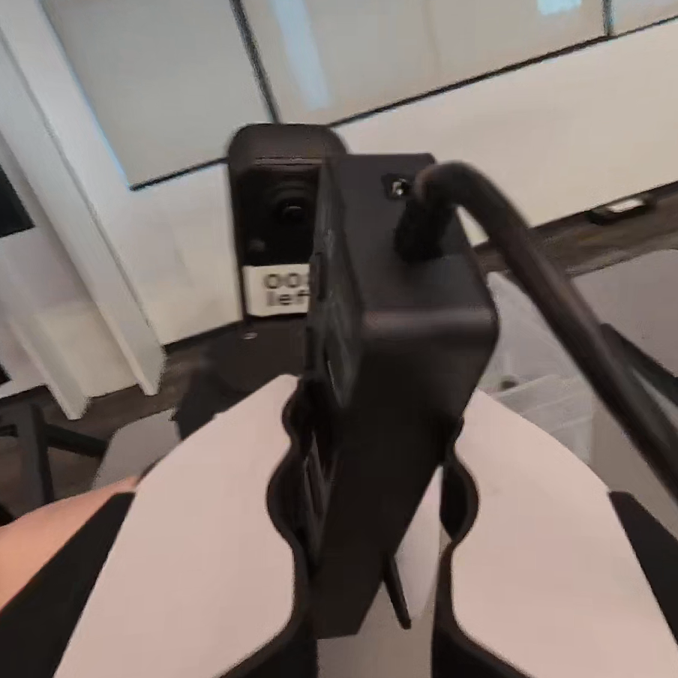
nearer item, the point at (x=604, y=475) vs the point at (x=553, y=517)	the point at (x=553, y=517)
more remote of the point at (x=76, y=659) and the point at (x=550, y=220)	the point at (x=550, y=220)
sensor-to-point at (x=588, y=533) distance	80 mm
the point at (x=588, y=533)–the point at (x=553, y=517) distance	5 mm
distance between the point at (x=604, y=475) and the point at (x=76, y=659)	459 mm
